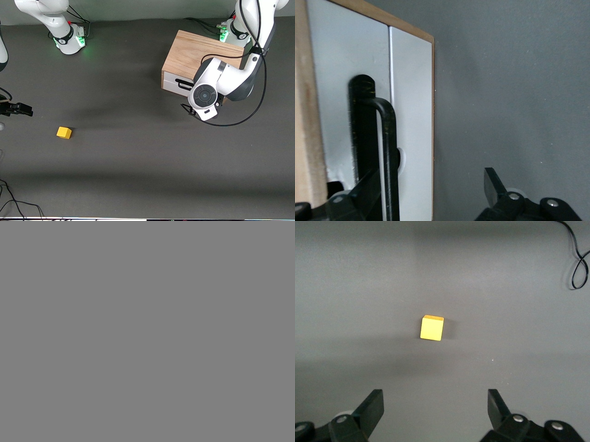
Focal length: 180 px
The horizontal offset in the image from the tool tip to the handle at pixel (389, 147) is 36mm to the left.
